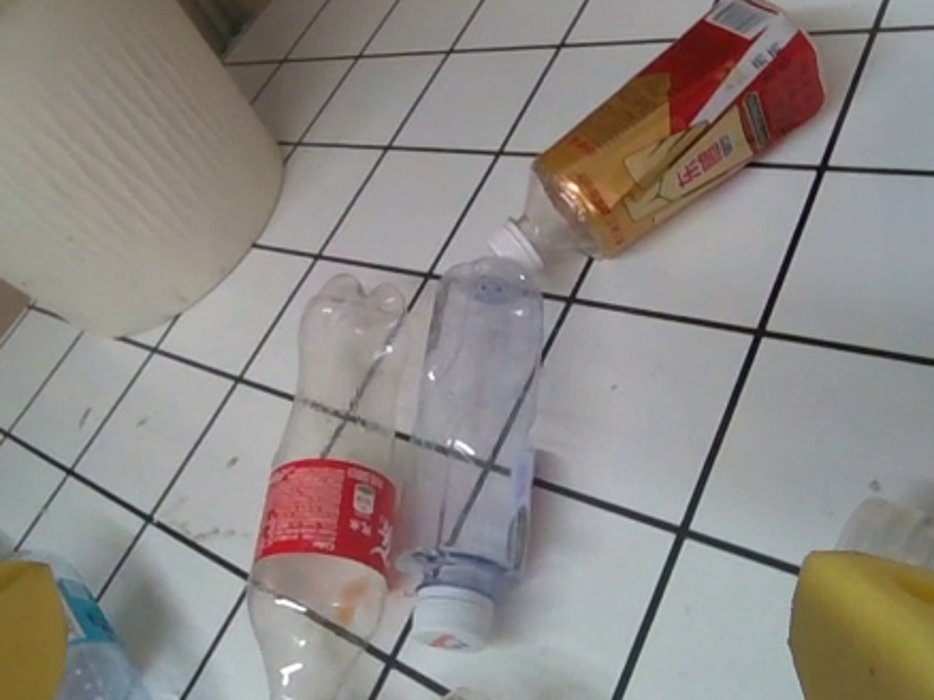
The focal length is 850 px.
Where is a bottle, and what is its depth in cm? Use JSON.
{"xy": [318, 575], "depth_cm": 36.1}
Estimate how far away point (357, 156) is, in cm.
63.0
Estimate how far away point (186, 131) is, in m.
0.562
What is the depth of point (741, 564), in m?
0.329
